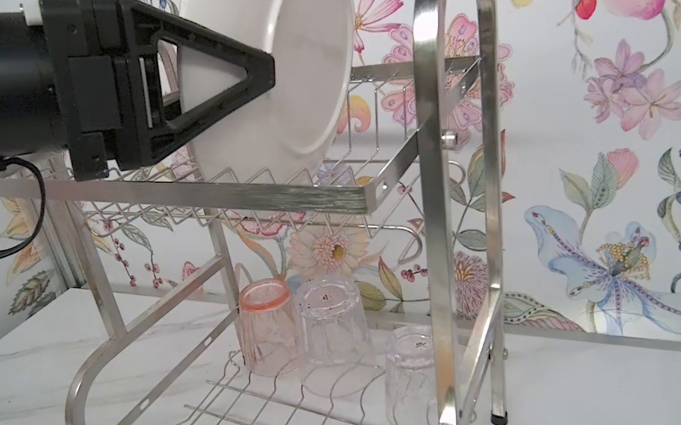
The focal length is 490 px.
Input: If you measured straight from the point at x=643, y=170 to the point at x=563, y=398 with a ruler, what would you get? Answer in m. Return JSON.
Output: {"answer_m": 0.248}
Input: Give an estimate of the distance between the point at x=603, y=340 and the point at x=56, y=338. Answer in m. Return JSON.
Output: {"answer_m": 0.772}
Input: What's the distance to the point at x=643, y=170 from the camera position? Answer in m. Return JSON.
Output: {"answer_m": 0.557}
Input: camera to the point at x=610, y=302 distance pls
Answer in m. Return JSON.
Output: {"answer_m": 0.623}
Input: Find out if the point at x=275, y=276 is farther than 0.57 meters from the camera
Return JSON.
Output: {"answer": true}
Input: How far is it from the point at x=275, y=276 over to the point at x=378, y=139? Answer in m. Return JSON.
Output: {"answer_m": 0.275}
